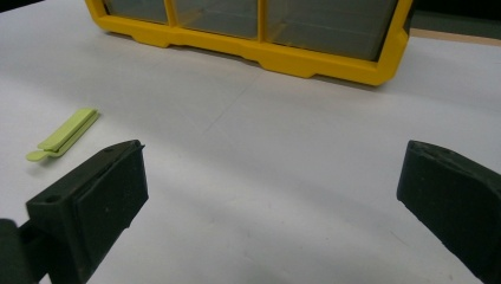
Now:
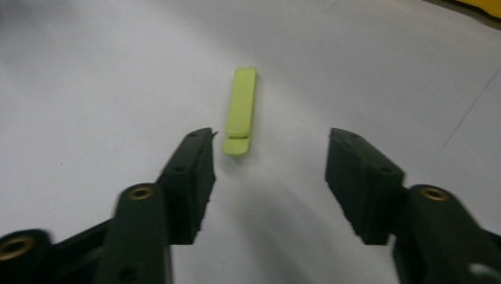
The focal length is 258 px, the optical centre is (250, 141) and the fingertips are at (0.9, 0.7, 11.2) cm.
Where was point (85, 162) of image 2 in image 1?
out of view
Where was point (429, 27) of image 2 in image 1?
[214, 70]
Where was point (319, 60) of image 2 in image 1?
[138, 98]
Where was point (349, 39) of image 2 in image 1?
[161, 83]
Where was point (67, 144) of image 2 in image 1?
out of view
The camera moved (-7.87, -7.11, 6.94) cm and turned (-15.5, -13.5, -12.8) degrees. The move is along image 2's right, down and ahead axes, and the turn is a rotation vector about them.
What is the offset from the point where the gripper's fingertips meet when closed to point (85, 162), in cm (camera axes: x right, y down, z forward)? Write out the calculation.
In image 1: out of view, so can't triangulate
Depth ≈ 14.2 cm
Right of the camera = (x - centre x) × depth / focal length = (85 - 250) × 14.2 / 258 = -9.1 cm
Down from the camera = (y - centre y) × depth / focal length = (162 - 141) × 14.2 / 258 = 1.2 cm
Offset = (right, down, depth) - fingertips = (-9.1, 1.2, 14.2) - (0.9, 0.7, 11.2) = (-10.0, 0.5, 3.0) cm
Between the fingers? no
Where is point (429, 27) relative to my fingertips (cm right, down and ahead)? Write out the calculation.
In image 1: (214, 70)
Lens distortion: small
With the camera's turn undone = (214, 70) rotated by (15.5, 13.5, 12.8) degrees = (302, -13)
Disparity in x = 302 - 429 = -127 px
Pixels from centre = 302 - 250 = 52 px
Depth = (focal length × move right - pixels from centre × move ahead) / disparity = (258 × (-7.87) - 52 × 6.94) / (-127) = (-2030.46 - 360.88) / (-127) = -2391.34 / (-127) = 18.8 cm
Right of the camera ≈ 13.2 cm
Down from the camera ≈ -8.4 cm
Offset = (right, down, depth) - fingertips = (13.2, -8.4, 18.8) - (0.9, 0.7, 11.2) = (12.3, -9.1, 7.6) cm
Between the fingers? no
